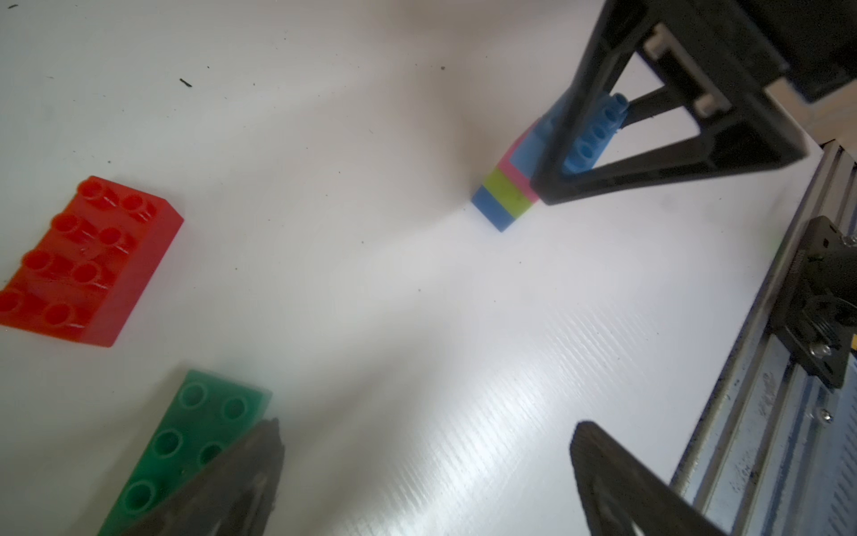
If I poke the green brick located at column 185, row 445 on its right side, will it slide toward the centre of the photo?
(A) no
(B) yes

A

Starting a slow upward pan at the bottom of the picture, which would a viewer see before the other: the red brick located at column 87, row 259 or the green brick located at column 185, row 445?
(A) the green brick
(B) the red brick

A

